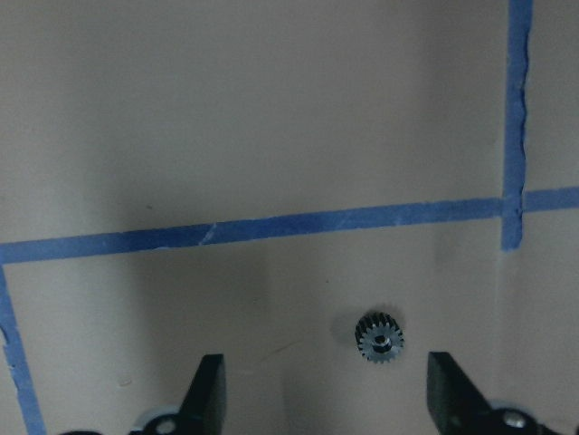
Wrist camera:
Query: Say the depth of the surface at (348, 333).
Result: ~8.1 inches.
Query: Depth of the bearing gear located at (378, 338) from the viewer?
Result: ~7.9 inches.
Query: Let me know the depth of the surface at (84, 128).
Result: ~7.1 inches.
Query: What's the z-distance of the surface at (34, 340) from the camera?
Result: ~8.0 inches.
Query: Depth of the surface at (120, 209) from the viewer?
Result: ~7.4 inches.
